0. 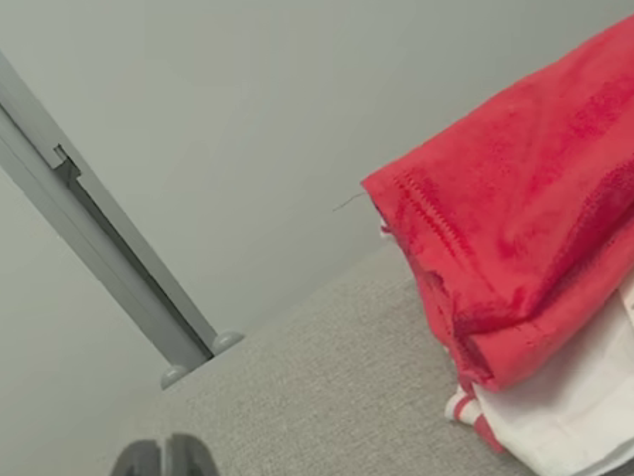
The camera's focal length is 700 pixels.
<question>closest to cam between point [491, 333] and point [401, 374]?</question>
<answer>Point [491, 333].</answer>
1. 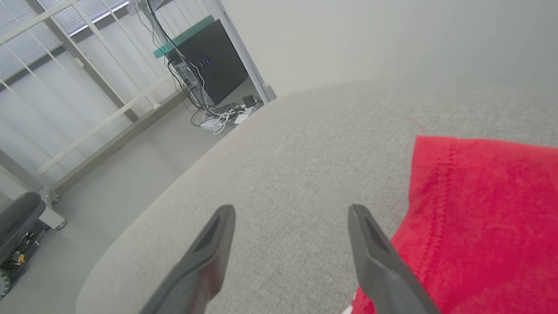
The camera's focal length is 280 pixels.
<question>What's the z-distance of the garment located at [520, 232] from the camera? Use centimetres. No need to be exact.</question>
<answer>10 cm.</answer>
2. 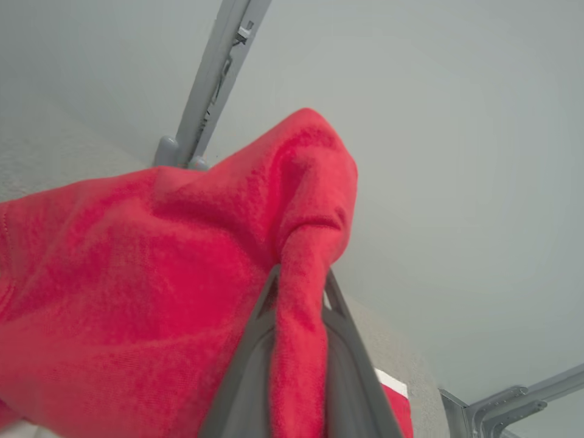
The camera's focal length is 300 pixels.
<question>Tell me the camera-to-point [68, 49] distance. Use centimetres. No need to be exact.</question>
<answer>58 cm.</answer>
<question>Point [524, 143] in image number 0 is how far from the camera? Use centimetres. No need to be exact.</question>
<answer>29 cm.</answer>
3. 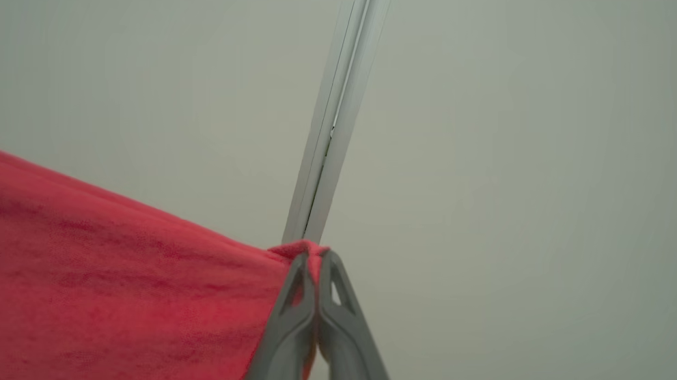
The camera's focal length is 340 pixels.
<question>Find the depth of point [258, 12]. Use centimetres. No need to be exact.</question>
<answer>60 cm.</answer>
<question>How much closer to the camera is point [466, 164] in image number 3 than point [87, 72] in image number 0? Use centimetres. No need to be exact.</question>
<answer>9 cm.</answer>
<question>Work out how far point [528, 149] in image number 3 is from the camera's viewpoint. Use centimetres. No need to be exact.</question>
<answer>56 cm.</answer>
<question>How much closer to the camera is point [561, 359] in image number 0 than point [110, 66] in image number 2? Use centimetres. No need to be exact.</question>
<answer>34 cm.</answer>
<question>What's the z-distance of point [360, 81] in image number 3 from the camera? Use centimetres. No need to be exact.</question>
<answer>58 cm.</answer>
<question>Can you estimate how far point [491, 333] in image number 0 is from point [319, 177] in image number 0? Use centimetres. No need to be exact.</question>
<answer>51 cm.</answer>
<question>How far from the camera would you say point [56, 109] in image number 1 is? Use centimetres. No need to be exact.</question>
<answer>234 cm.</answer>
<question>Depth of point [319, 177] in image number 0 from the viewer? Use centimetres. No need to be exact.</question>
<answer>73 cm.</answer>
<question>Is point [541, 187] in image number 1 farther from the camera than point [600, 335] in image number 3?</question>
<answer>Nope.</answer>
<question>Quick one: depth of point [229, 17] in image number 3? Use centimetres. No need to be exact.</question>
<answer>61 cm.</answer>
